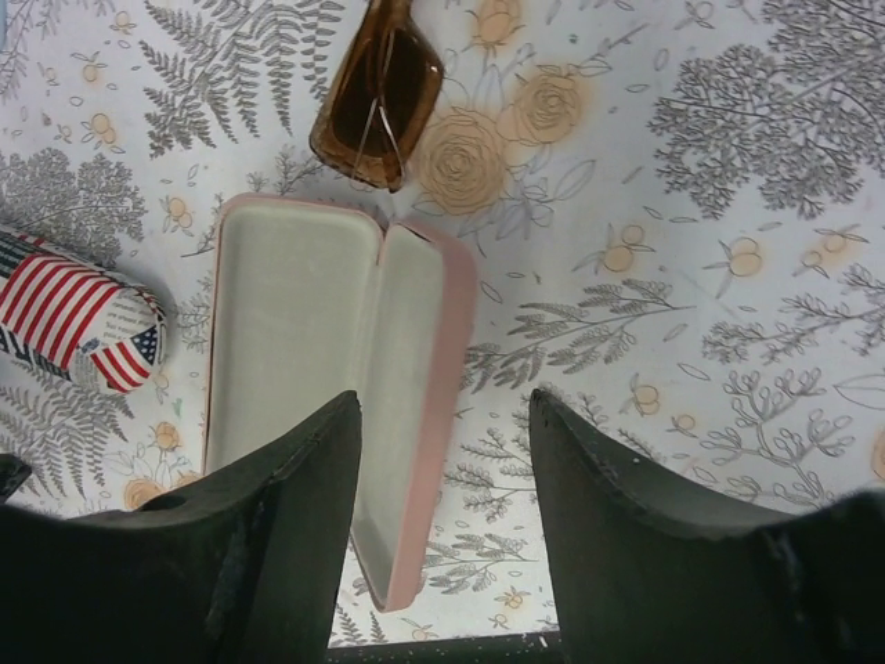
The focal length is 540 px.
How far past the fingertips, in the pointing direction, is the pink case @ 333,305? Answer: 100 millimeters
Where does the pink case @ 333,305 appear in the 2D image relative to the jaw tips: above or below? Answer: above
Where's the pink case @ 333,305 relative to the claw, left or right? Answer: left
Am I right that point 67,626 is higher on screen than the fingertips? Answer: no
